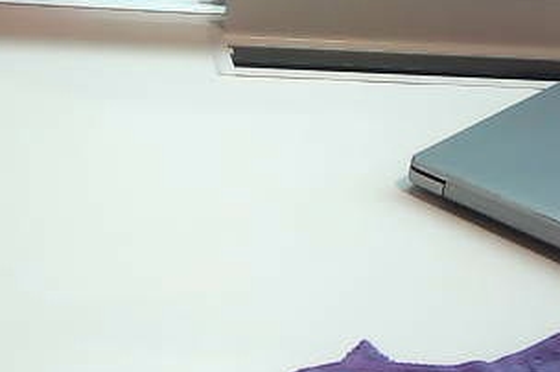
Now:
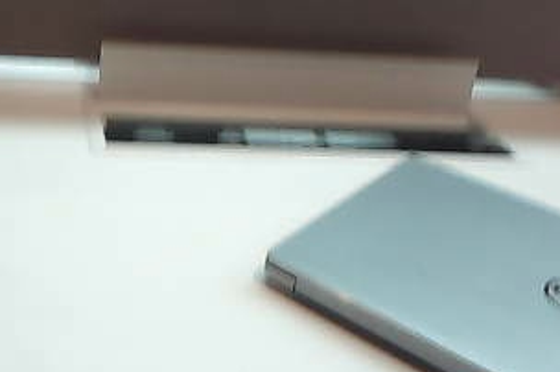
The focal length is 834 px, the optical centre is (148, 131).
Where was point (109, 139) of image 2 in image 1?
[237, 63]
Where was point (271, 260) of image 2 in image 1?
[416, 167]
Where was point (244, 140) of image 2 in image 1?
[378, 67]
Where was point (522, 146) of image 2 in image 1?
out of view
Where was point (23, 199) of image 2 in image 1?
[152, 110]
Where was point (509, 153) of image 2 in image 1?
out of view
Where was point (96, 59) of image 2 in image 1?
out of view
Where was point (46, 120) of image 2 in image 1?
[173, 46]
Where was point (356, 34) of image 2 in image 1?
out of view
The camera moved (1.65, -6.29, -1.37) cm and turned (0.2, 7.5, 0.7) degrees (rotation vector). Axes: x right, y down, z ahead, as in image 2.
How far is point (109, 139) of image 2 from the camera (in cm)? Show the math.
Match in image 1: (237, 63)
Lens distortion: small
With the camera's turn undone = (237, 63) rotated by (-0.2, -7.5, -0.7) degrees = (127, 66)
Shift in y = 66 − 139 = -73 px
Pixels from centre = 66 − 131 = -65 px
Depth = (focal length × move down − pixels from centre × move ahead) / shift = (834 × (-6.29) − (-65) × (-1.37)) / (-73) = (-5245.86 − 89.05) / (-73) = -5334.91 / (-73) = 73.1 cm
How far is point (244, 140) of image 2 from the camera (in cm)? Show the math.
Match in image 1: (378, 67)
Lens distortion: small
With the camera's turn undone = (378, 67) rotated by (-0.2, -7.5, -0.7) degrees = (263, 70)
Shift in y = 70 − 140 = -70 px
Pixels from centre = 70 − 131 = -61 px
Depth = (focal length × move down − pixels from centre × move ahead) / shift = (834 × (-6.29) − (-61) × (-1.37)) / (-70) = (-5245.86 − 83.57) / (-70) = -5329.43 / (-70) = 76.1 cm
